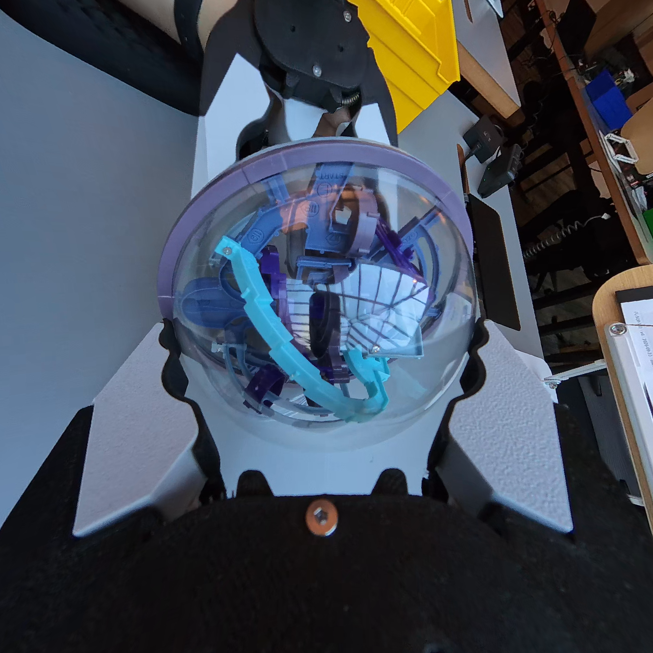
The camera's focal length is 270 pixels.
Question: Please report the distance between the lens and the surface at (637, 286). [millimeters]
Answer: 303 mm

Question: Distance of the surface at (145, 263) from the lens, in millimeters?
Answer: 207 mm

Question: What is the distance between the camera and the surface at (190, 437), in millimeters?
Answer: 69 mm

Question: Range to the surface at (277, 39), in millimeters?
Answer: 150 mm

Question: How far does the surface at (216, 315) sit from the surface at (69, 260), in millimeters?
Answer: 150 mm

